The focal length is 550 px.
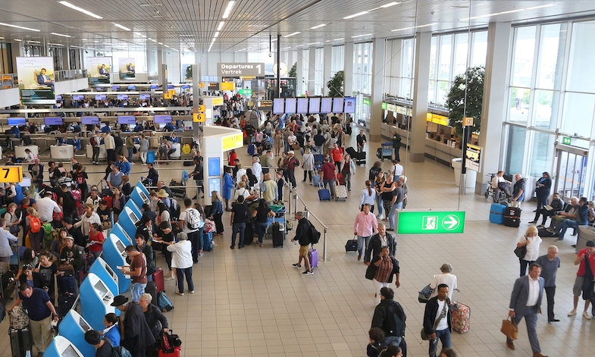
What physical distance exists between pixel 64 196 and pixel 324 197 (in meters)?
8.11

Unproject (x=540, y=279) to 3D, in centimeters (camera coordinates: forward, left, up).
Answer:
(810, -346, -145)

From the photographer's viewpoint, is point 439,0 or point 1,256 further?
point 439,0

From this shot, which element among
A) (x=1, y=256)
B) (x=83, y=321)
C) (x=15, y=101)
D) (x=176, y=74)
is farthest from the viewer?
(x=176, y=74)

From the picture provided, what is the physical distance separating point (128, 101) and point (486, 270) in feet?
96.8

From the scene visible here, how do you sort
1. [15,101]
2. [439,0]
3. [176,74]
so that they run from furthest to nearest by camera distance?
[176,74]
[15,101]
[439,0]

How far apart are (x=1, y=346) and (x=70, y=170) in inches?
558

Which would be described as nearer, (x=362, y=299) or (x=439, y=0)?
(x=362, y=299)

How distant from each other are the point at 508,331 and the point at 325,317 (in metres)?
2.81

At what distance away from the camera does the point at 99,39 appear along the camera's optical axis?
1167 inches

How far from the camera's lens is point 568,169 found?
1680cm

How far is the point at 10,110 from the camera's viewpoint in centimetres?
2448

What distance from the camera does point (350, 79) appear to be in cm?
3647

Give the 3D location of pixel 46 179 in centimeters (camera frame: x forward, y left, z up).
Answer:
(1930, 909, -2)

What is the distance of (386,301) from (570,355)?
334 cm

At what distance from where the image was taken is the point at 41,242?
11.3 metres

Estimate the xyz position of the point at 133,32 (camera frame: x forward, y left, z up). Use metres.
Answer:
(23.18, 7.02, 6.27)

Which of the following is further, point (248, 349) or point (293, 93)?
point (293, 93)

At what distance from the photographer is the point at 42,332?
743 centimetres

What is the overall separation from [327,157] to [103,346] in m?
13.2

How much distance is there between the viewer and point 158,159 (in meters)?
23.6

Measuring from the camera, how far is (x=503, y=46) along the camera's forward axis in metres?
17.7

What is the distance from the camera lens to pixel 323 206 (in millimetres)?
16976
